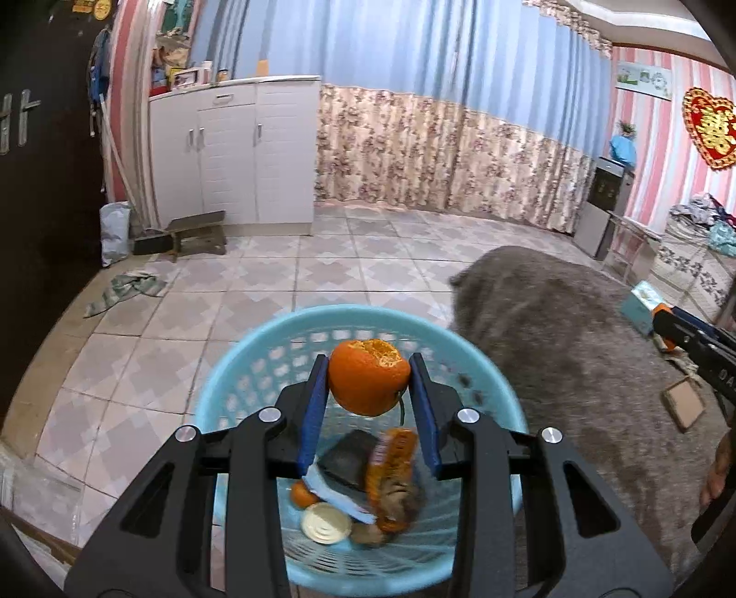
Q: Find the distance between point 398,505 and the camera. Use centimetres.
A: roughly 25.3 cm
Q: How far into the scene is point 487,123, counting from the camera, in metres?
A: roughly 1.916 m
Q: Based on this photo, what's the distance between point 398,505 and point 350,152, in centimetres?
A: roughly 216.6 cm
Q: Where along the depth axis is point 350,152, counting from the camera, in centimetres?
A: roughly 197.1 cm
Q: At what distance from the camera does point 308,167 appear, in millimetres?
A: roughly 1429 mm
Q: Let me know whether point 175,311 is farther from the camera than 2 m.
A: nope
